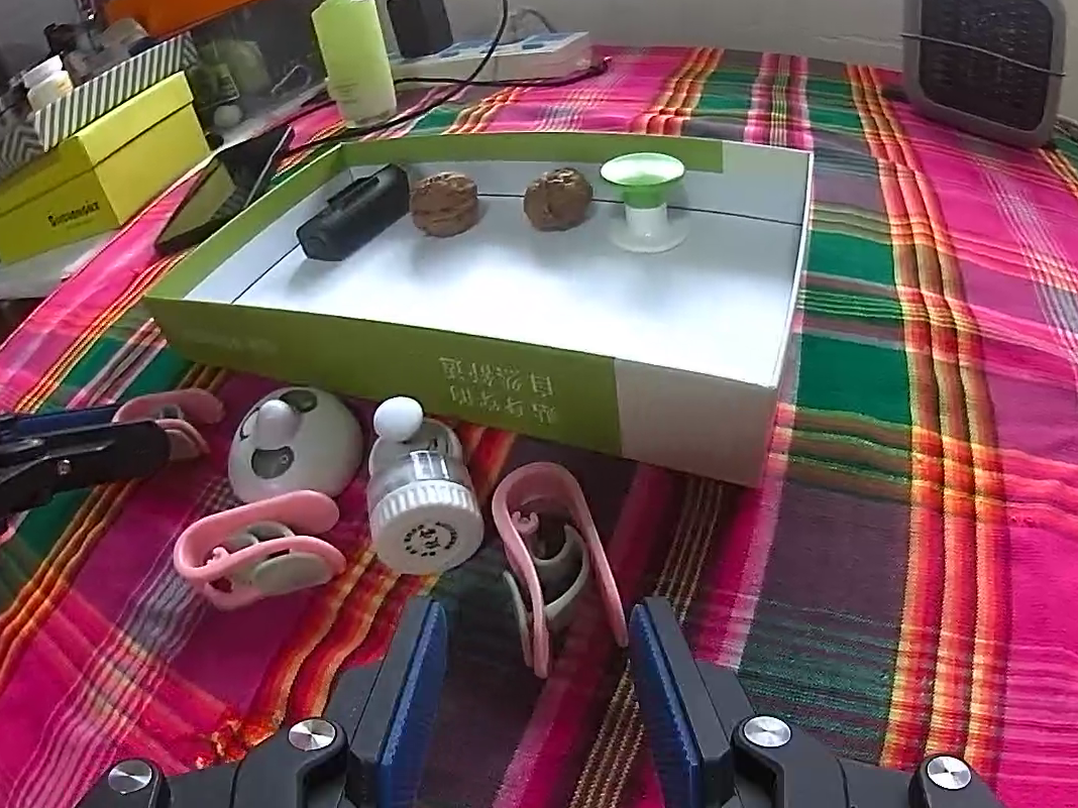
Q: If the green-topped white cup and the green bottle at (350, 36) swapped places, would the green-topped white cup end up farther left in the picture?
A: yes
Q: Which of the green bottle at (350, 36) or the grey heater does not have the other one to its right, from the camera's view?
A: the grey heater
Q: Suppose you stand behind the camera facing the same way. Which shoulder, left or right, is the white round gadget closer to?
A: left
Q: Suppose the white round gadget gets towed away from the green-topped white cup. Which side of the white round gadget is at the back, left or right?
A: right
Q: If someone wrongly assumed the white round gadget and the grey heater were equally far from the camera, would they overestimate or underestimate how big the white round gadget is compared with the grey heater?
A: overestimate
Q: If the white round gadget and the grey heater were towed in a line straight toward the camera, would the white round gadget be in front?
A: yes
